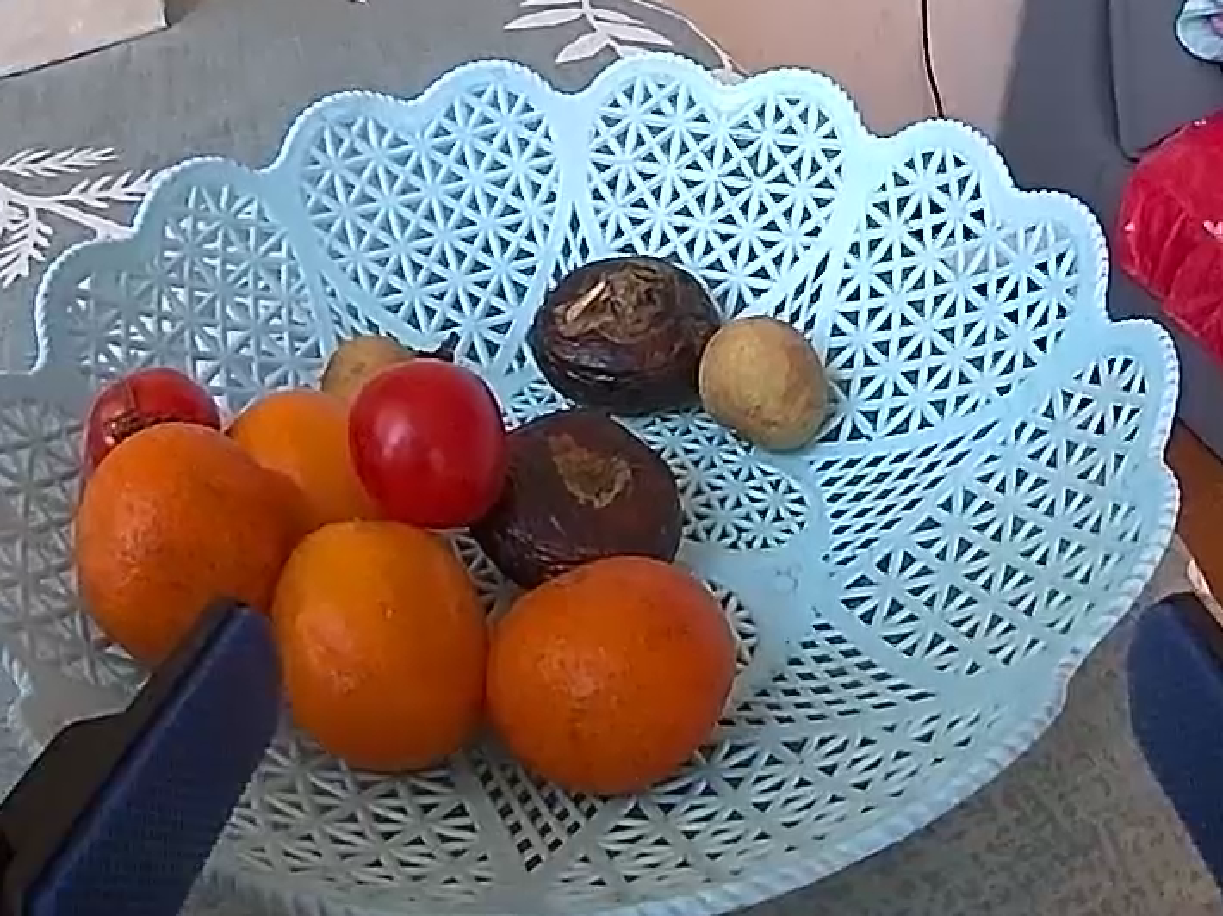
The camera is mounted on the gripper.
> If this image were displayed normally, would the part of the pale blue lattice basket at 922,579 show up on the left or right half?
Right
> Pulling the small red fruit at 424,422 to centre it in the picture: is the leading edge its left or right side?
Right
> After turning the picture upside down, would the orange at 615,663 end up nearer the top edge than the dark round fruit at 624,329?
Yes
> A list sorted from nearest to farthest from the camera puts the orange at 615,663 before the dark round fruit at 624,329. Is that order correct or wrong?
Correct
